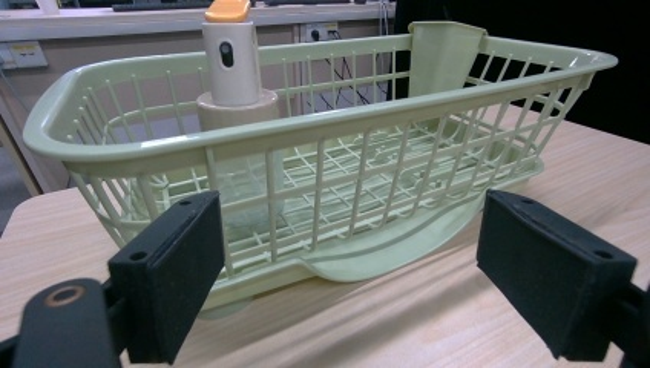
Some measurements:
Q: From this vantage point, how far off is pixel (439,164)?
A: roughly 38.3 centimeters
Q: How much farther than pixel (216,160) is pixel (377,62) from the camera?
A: roughly 168.0 centimeters
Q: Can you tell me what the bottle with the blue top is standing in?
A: The bottle's top is orange, not blue; it's in the basket.
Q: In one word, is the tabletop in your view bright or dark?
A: Bright
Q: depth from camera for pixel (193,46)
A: roughly 138.3 centimeters
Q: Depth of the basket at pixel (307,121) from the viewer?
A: roughly 16.3 centimeters
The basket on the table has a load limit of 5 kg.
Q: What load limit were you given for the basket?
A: The basket's load limit is 5 kg.
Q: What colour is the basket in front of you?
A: The basket is pale green.
